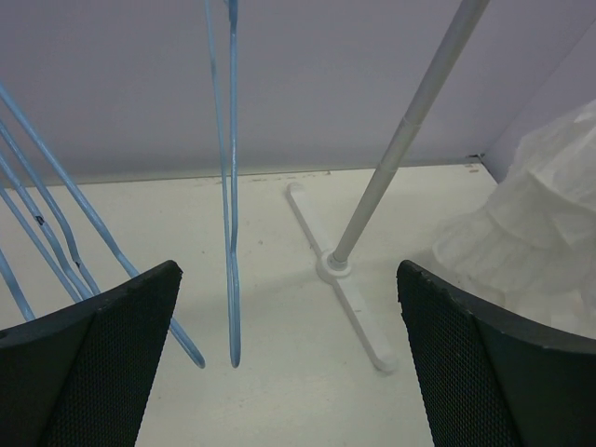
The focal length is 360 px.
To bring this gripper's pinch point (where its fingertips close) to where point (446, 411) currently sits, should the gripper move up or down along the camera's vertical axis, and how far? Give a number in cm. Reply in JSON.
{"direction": "down", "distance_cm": 2.8}

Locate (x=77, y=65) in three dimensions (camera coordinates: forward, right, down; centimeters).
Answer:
(49.9, -31.5, -22.4)

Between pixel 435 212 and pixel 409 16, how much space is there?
0.386m

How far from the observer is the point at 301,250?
2.107ft

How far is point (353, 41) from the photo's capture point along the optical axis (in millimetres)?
591

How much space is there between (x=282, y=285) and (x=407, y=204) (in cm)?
34.8

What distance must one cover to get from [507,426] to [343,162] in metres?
0.771

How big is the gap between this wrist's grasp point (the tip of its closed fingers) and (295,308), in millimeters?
438

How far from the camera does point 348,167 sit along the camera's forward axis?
31.85 inches

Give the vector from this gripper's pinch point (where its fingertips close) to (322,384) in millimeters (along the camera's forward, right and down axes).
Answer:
(364, 35, 199)

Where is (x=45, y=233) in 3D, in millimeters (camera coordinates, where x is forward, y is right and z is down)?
(536, -387, 10)

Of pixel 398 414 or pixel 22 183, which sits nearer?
pixel 398 414

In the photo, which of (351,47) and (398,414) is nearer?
(398,414)

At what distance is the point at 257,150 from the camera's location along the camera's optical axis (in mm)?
720

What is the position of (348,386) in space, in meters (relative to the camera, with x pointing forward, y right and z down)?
(0.518, 0.064, 0.230)

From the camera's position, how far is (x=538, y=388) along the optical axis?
2.47 inches

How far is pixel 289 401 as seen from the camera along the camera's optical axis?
1.601ft

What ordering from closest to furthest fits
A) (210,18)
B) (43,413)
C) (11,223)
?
1. (43,413)
2. (210,18)
3. (11,223)

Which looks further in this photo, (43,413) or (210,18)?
(210,18)

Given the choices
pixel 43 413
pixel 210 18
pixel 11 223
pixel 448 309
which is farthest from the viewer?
pixel 11 223

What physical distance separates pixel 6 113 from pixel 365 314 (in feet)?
2.018

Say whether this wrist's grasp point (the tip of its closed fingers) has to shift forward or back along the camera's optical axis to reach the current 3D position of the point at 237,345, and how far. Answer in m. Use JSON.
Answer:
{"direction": "forward", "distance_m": 0.359}

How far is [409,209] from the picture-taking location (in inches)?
30.27

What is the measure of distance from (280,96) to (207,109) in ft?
0.423

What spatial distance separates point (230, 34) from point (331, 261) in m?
0.376

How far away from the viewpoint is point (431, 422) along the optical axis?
0.114 metres

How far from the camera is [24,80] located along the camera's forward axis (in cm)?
49.6
